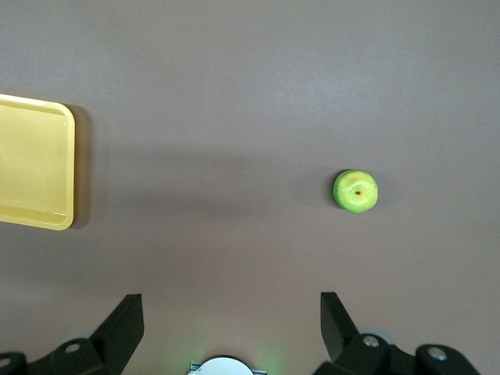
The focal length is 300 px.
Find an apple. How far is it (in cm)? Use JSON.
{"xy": [355, 187], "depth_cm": 54.6}
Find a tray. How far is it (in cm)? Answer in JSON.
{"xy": [37, 128], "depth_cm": 61.8}
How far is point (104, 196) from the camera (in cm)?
64.5
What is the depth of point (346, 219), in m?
0.619
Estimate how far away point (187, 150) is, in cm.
61.0
